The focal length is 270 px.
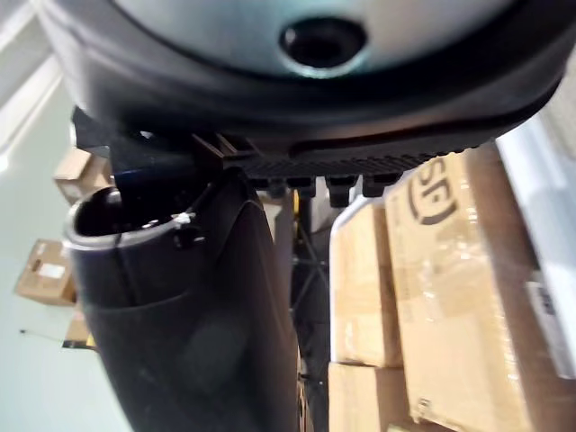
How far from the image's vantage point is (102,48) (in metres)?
0.043

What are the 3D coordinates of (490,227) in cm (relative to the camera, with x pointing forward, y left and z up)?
(22.4, -16.1, -0.6)

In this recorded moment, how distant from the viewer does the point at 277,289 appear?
7.3cm

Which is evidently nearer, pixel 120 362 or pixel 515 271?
pixel 120 362

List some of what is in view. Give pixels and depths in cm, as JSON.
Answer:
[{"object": "boxes", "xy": [450, 297], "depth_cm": 24.6}]

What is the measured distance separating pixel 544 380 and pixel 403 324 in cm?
12.3

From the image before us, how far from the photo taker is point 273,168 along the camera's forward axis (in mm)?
77

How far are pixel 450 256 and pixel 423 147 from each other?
222mm

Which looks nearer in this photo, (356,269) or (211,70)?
(211,70)

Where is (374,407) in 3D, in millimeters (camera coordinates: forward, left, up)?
(303, -89, -206)

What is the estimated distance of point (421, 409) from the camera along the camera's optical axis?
259 millimetres

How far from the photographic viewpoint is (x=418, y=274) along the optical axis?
28.2 cm

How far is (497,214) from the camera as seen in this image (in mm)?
226

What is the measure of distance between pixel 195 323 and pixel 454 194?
26.3cm

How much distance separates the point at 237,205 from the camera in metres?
0.059

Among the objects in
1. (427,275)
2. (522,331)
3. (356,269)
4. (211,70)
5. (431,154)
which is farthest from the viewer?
(356,269)

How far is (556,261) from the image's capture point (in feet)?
0.595

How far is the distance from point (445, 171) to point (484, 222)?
6.1cm
